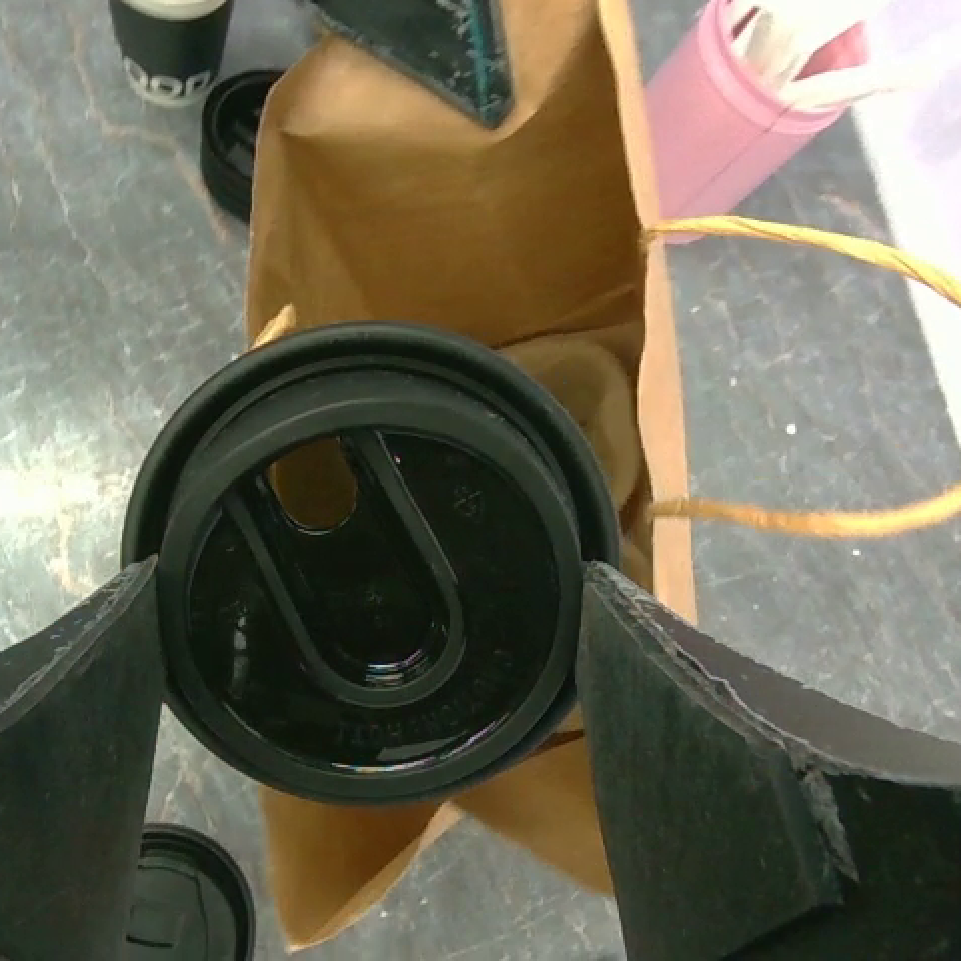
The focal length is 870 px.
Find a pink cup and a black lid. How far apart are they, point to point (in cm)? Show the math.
Pink cup: pixel (725, 129), depth: about 52.3 cm
Black lid: pixel (235, 101), depth: about 53.0 cm
Difference in the image plane: about 30.0 cm
Depth difference = 53.0 - 52.3 = 0.7 cm
Straight-line distance = sqrt(difference in the image plane^2 + depth difference^2) = sqrt(30.0^2 + 0.7^2) = 30.0 cm
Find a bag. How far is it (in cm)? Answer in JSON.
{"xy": [437, 221], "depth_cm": 33.5}
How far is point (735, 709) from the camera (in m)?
0.083
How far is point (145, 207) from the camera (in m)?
0.548
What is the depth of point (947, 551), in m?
0.636
